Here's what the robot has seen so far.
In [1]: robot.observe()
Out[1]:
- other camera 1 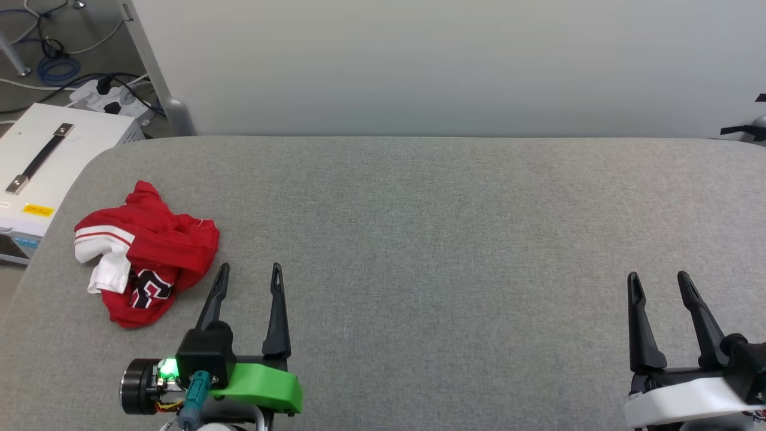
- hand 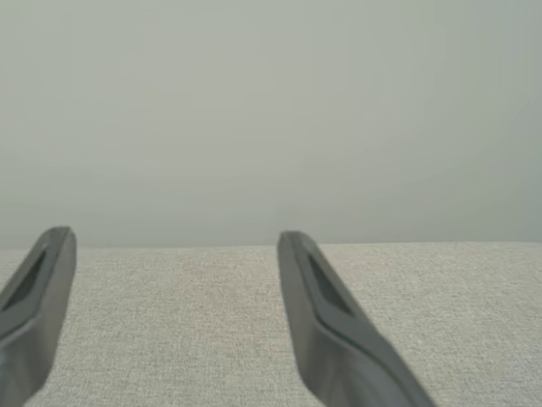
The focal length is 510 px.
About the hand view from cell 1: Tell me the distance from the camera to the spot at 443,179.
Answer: 734 millimetres.
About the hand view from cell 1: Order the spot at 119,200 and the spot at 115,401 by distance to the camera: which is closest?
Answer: The spot at 115,401.
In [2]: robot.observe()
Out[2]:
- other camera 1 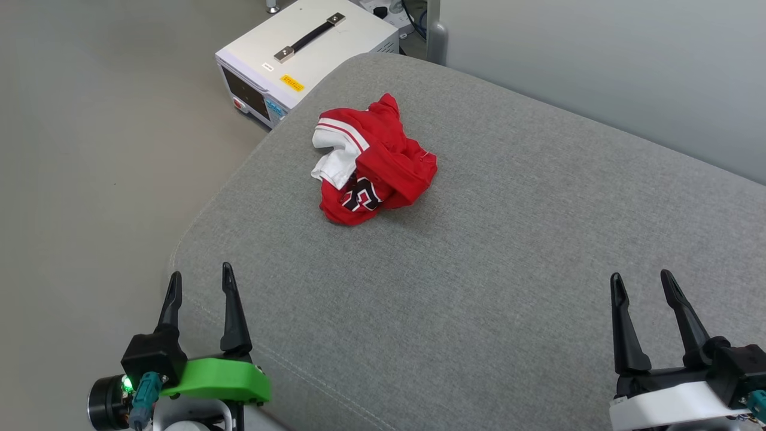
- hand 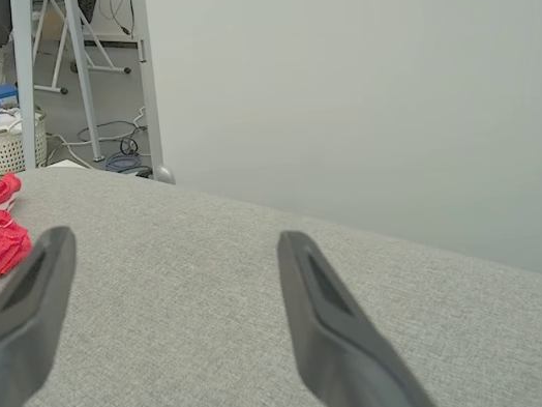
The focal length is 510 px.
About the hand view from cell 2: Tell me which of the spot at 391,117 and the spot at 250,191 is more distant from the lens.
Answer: The spot at 250,191.
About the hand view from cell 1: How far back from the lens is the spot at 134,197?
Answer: 711 millimetres.
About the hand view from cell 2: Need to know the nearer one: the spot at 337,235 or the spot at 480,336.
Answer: The spot at 480,336.
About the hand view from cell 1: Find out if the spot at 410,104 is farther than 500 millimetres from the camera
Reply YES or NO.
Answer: YES.
